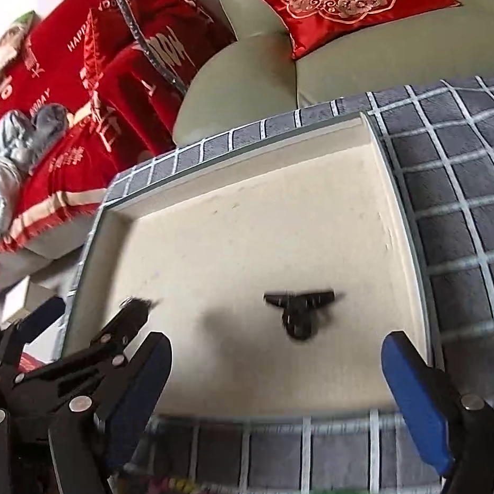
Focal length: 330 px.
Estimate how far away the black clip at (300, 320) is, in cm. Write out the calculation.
Real size ≈ 3.0 cm
Opposite edges: (299, 292), (302, 340)
Apparent size = sqrt((302 - 299)^2 + (340 - 292)^2) = 48 px
Distance = focal length * real size / apparent size = 330 * 3.0 / 48 = 20.6 cm
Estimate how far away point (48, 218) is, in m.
0.974
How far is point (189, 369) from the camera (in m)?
0.219
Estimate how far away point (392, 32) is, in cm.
51.1
